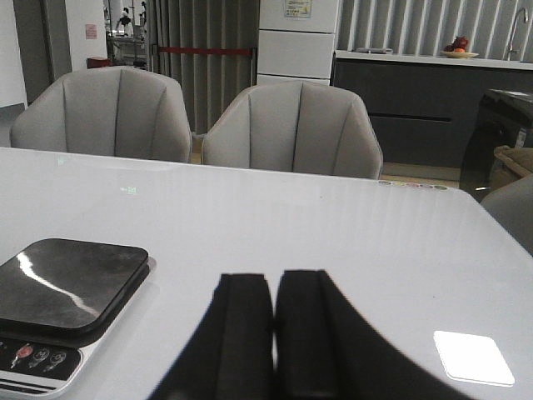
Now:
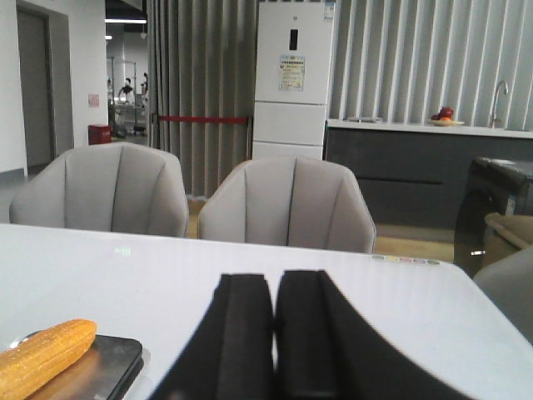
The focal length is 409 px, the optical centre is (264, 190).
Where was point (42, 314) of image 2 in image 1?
[48, 228]
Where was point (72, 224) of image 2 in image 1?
[74, 149]
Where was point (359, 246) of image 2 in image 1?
[365, 172]
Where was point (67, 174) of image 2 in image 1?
[66, 98]
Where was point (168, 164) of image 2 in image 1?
[169, 89]
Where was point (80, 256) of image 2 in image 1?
[83, 176]
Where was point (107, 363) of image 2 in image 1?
[113, 268]
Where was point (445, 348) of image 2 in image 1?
[450, 263]
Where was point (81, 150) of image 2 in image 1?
[79, 73]
